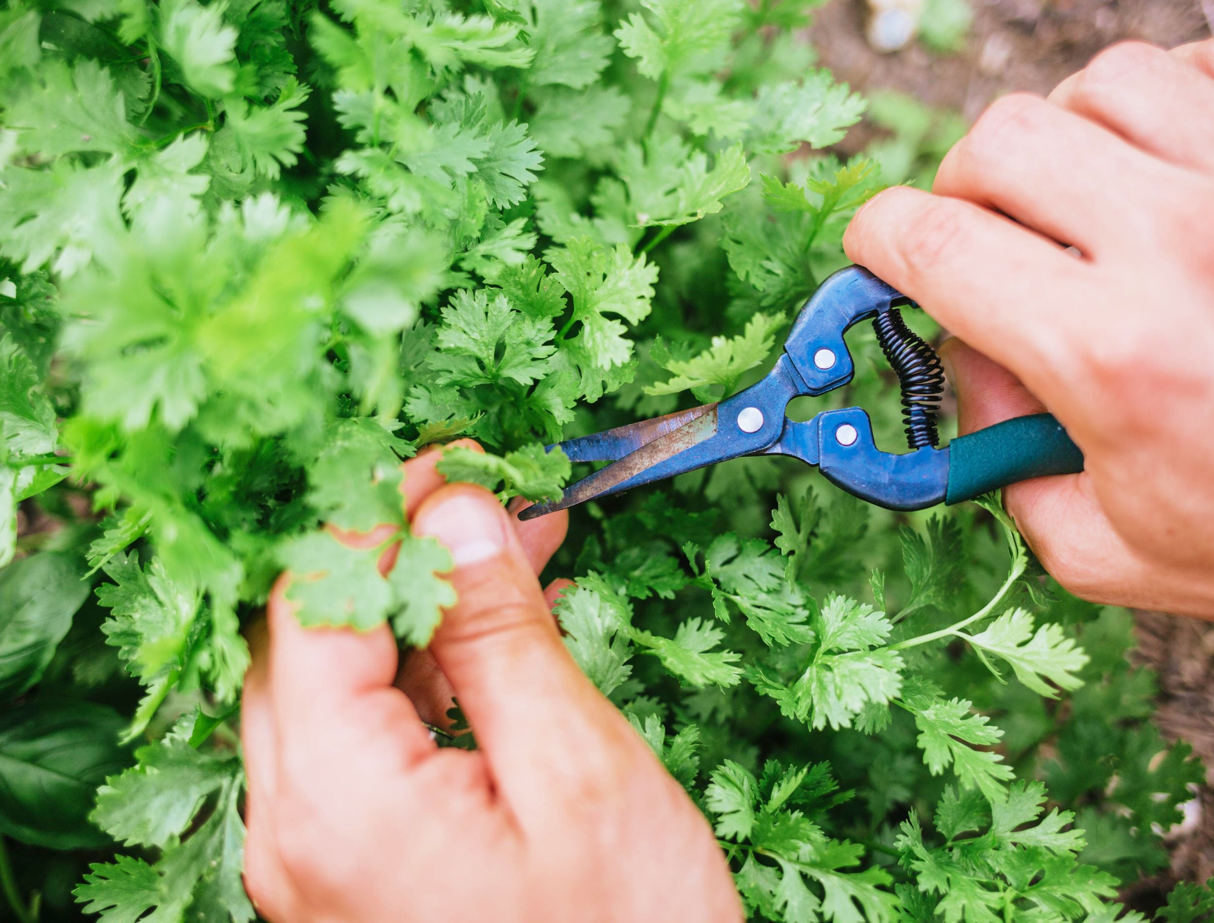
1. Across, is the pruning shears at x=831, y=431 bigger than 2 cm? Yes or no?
yes
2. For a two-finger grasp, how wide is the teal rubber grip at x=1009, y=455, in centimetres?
1.3 cm
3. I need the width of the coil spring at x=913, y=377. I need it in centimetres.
1.0 cm
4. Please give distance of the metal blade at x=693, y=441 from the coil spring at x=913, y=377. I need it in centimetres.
4.7 cm
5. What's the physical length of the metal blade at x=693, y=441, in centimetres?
6.8 cm
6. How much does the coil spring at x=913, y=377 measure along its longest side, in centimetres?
3.0 cm
